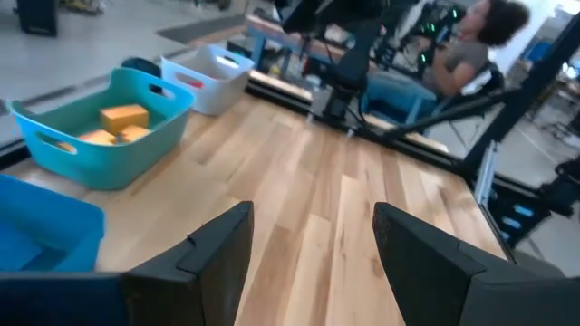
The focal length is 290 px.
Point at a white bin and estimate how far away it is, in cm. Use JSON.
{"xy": [220, 91], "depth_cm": 55.7}
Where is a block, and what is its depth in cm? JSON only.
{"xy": [120, 117], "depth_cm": 43.6}
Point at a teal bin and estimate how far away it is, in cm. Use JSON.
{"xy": [103, 167], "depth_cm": 32.7}
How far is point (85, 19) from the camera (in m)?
3.21
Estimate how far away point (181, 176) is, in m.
0.42
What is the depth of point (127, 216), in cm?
34.0
